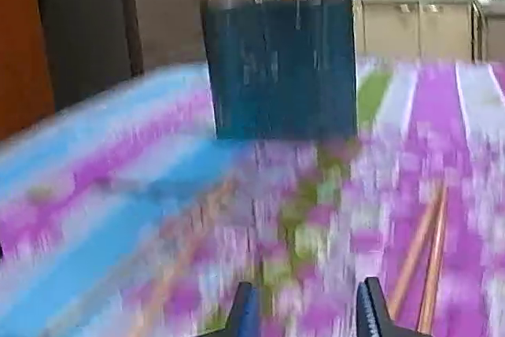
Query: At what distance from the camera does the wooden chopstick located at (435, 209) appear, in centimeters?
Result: The depth of the wooden chopstick located at (435, 209) is 32.6 cm.
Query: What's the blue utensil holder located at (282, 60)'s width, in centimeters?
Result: The physical width of the blue utensil holder located at (282, 60) comes out to 14.0 cm.
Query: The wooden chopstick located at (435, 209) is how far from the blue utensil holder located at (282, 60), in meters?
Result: Straight-line distance, the blue utensil holder located at (282, 60) to the wooden chopstick located at (435, 209): 0.200 m.
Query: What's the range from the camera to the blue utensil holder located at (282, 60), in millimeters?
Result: The camera is separated from the blue utensil holder located at (282, 60) by 430 mm.
